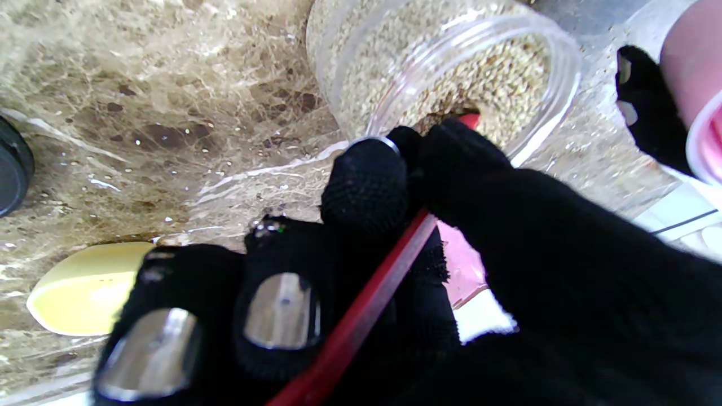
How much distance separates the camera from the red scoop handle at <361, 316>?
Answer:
Approx. 0.070 meters.
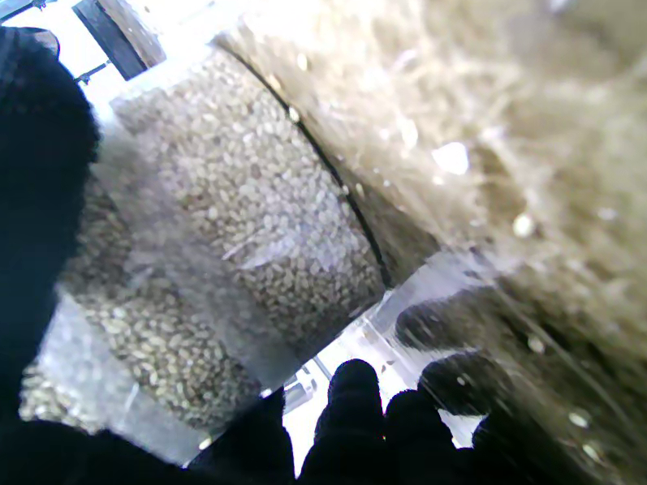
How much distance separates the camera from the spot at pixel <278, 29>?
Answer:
Approx. 0.067 meters.
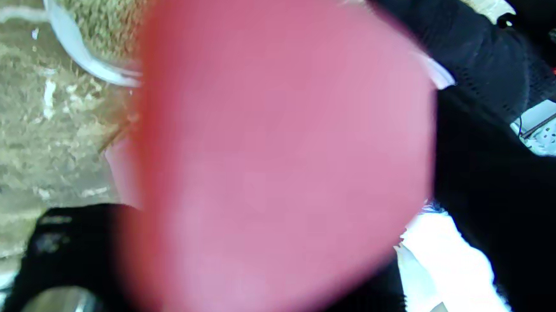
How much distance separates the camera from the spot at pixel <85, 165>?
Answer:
Approx. 0.341 meters.
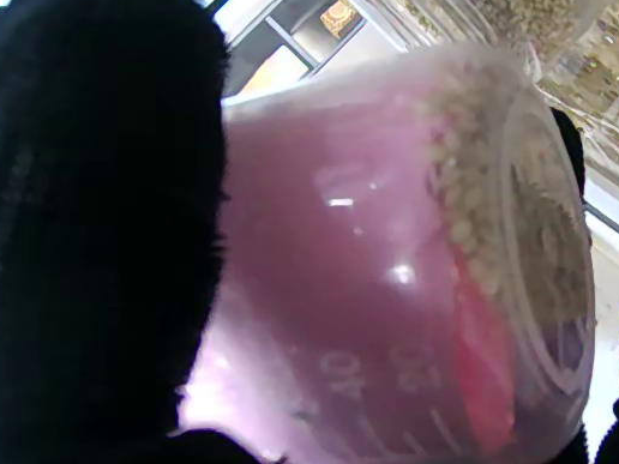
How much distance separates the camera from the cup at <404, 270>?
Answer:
Approx. 0.085 meters.
